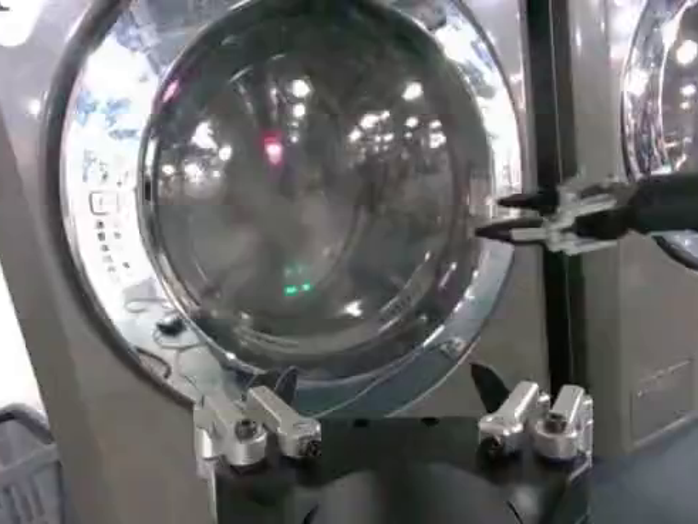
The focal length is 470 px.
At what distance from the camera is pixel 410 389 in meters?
0.608

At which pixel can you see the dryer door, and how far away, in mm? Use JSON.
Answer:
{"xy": [310, 185], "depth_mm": 577}

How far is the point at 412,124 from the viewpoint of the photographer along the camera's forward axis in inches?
23.37

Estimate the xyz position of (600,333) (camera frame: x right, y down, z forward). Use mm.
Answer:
(433, 123, 785)

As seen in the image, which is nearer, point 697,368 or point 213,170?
point 213,170

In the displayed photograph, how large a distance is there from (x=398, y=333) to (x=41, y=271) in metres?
0.401

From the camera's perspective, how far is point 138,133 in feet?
1.526

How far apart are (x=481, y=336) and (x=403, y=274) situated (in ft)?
0.543

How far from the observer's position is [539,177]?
748 millimetres

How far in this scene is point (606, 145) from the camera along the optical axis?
0.730 meters

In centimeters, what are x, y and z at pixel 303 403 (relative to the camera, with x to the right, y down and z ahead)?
(-5.2, 16.3, 53.9)

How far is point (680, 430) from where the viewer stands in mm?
851

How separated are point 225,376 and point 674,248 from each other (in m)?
0.775

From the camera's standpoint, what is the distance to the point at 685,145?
2.728ft

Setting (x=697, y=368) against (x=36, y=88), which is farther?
(x=697, y=368)

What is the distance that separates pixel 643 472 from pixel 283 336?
0.683 m

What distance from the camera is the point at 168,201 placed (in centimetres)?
50.5

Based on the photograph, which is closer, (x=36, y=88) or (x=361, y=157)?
(x=36, y=88)
